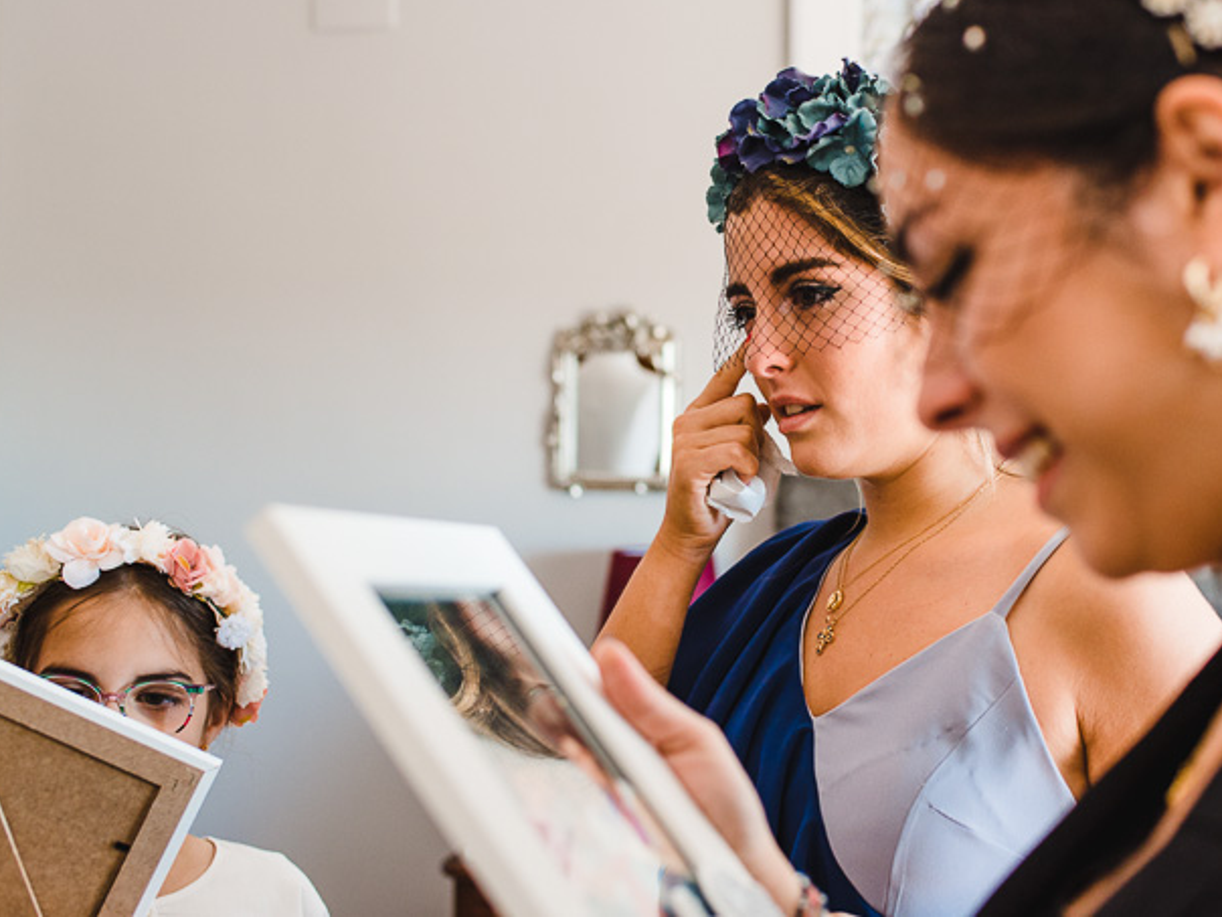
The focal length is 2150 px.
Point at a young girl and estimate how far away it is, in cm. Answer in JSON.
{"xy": [150, 673], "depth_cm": 140.4}
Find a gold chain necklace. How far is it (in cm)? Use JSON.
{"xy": [899, 559], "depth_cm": 128.8}
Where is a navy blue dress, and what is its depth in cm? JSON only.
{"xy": [769, 683], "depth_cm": 128.2}
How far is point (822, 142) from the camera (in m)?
1.308
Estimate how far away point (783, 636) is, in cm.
131.9
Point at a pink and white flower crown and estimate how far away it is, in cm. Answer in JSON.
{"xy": [118, 551], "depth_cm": 143.4}
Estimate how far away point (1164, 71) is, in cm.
78.8
